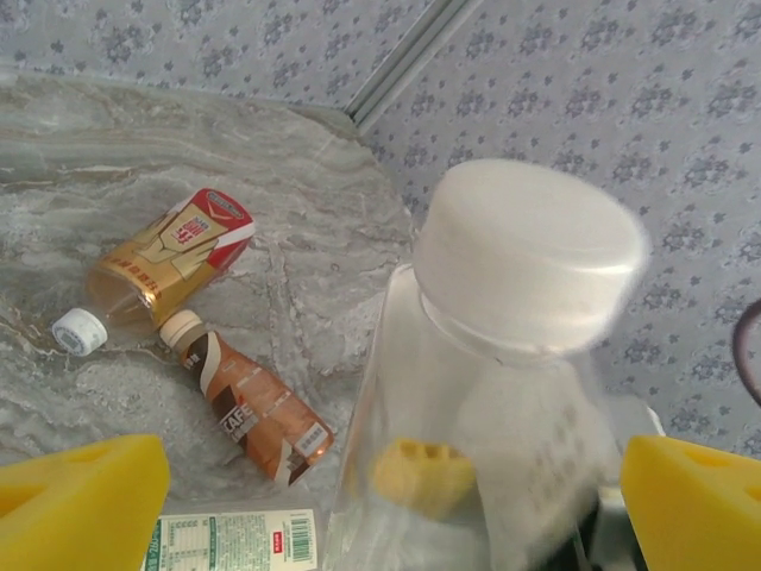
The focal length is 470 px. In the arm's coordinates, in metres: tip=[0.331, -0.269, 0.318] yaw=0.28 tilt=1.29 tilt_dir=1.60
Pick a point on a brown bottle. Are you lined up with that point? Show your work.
Brown bottle: pixel (256, 405)
Spot straight below the gripper: below the image
Gap right in the image ≈ 0.067 m
Gap up in the image ≈ 0.143 m
Image right, in the arm's axes = (cos(yaw), sin(yaw)) = (cos(0.28), sin(0.28)) = (0.961, 0.276)
Image up, in the arm's axes = (-sin(yaw), cos(yaw)) = (-0.276, 0.961)
Move = gap right × image right + gap up × image up = 0.067 × (0.961, 0.276) + 0.143 × (-0.276, 0.961) = (0.025, 0.156) m
New position = tip + move = (0.331, -0.269) + (0.025, 0.156) = (0.356, -0.113) m
Distance to move = √(0.025² + 0.156²) = 0.158 m
Lined up (within 0.02 m)? 0.158 ≥ 0.02, so no
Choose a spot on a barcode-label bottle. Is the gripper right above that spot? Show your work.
Barcode-label bottle: pixel (233, 543)
Spot straight below the gripper: below the image
Gap right in the image ≈ 0.066 m
Gap up in the image ≈ 0.040 m
Image right, in the arm's axes = (cos(yaw), sin(yaw)) = (cos(0.28), sin(0.28)) = (0.961, 0.276)
Image up, in the arm's axes = (-sin(yaw), cos(yaw)) = (-0.276, 0.961)
Move = gap right × image right + gap up × image up = 0.066 × (0.961, 0.276) + 0.040 × (-0.276, 0.961) = (0.052, 0.057) m
New position = tip + move = (0.331, -0.269) + (0.052, 0.057) = (0.383, -0.212) m
Distance to move = √(0.052² + 0.057²) = 0.077 m
Lined up (within 0.02 m)? 0.077 ≥ 0.02, so no
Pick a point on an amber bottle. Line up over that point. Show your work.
Amber bottle: pixel (165, 256)
Spot straight below the gripper: below the image
Gap right in the image ≈ -0.038 m
Gap up in the image ≈ 0.222 m
Image right, in the arm's axes = (cos(yaw), sin(yaw)) = (cos(0.28), sin(0.28)) = (0.961, 0.276)
Image up, in the arm's axes = (-sin(yaw), cos(yaw)) = (-0.276, 0.961)
Move = gap right × image right + gap up × image up = -0.038 × (0.961, 0.276) + 0.222 × (-0.276, 0.961) = (-0.098, 0.203) m
New position = tip + move = (0.331, -0.269) + (-0.098, 0.203) = (0.233, -0.066) m
Distance to move = √((-0.098)² + 0.203²) = 0.225 m
Already lined up (within 0.02 m)? 0.225 ≥ 0.02, so no
